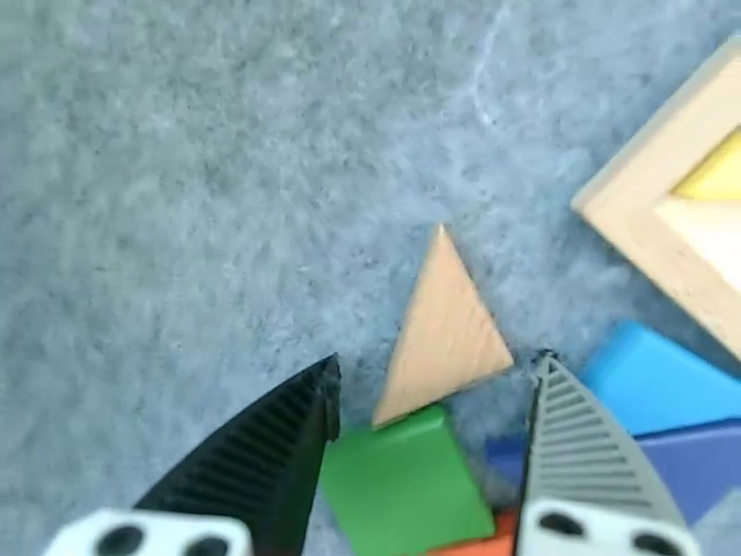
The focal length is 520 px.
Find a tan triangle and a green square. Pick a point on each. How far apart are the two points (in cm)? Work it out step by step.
Tan triangle: pixel (446, 329), depth ≈ 11.3 cm
Green square: pixel (400, 482), depth ≈ 12.4 cm
Offset across the image ≈ 3.8 cm
Depth offset = 12.4 - 11.3 = 1.1 cm
Distance = √(offset across the image² + depth offset²) = √(3.8² + 1.1²) = 4.0 cm
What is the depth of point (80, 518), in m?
0.146
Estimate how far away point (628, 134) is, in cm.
10.1
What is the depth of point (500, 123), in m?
0.102
